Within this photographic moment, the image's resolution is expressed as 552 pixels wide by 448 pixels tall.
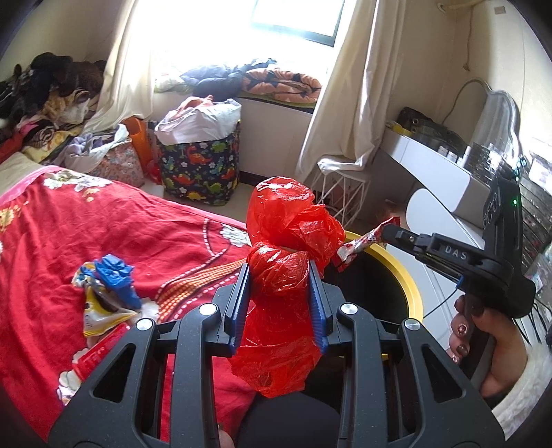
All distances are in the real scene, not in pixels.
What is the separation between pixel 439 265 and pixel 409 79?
150.8cm

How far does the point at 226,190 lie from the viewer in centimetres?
131.1

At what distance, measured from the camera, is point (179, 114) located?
982 mm

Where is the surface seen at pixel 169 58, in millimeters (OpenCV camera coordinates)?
(-990, -1504, 1375)

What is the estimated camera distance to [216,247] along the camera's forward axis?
0.331 meters

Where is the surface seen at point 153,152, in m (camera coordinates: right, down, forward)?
(-0.973, -0.534, 1.429)

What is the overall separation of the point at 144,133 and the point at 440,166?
5.857 ft

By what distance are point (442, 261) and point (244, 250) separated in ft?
0.938

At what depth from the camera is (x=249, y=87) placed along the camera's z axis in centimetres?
125.2

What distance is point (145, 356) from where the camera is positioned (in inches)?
1.80

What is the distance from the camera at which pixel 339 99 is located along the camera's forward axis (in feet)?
3.561

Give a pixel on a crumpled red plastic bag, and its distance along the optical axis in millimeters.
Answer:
[286,241], 126 millimeters

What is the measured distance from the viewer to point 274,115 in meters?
1.322

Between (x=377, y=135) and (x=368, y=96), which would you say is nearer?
(x=368, y=96)

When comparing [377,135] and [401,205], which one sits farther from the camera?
[401,205]

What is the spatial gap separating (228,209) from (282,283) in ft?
4.184

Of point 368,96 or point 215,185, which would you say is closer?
point 368,96

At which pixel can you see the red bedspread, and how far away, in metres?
[137, 234], 0.299 metres

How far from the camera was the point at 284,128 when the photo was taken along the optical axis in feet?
4.463
